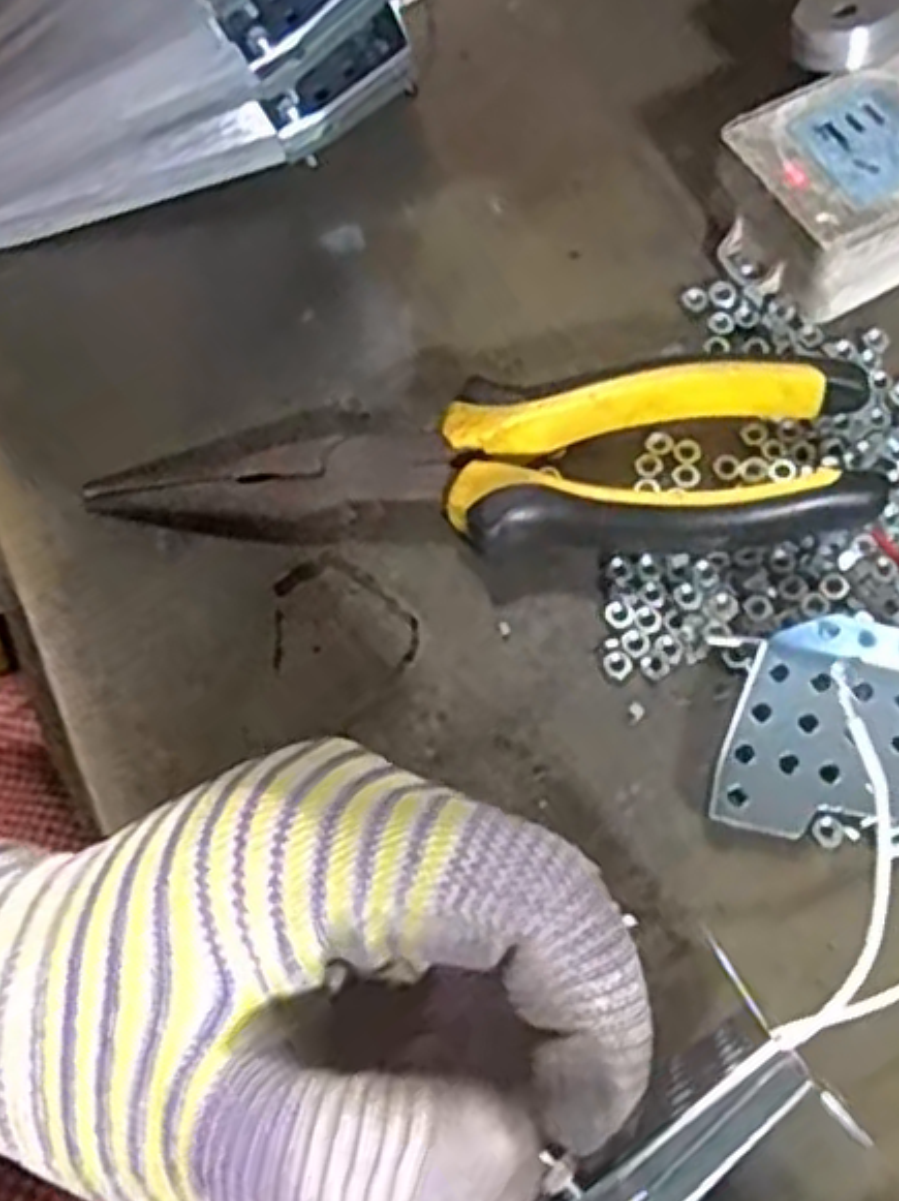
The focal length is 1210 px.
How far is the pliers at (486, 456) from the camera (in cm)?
29.9
